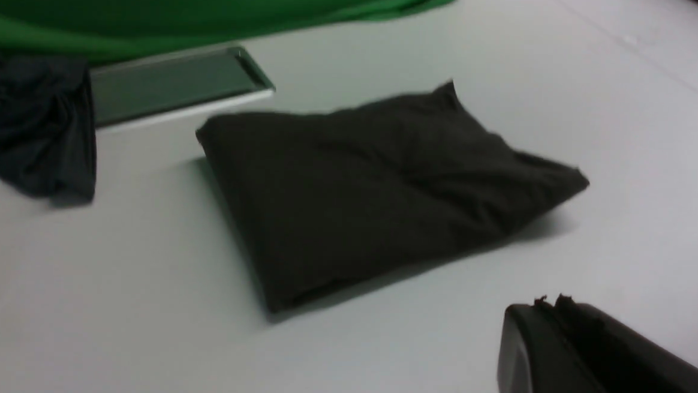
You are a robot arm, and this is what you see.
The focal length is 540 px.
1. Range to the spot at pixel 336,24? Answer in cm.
80.7 centimeters.
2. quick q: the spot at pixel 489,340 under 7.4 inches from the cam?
No.
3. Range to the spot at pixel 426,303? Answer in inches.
18.8 inches.
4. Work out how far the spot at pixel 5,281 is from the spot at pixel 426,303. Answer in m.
0.355 meters.
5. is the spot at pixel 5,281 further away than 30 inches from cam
No.
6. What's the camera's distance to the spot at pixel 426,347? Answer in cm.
44.8 centimeters.
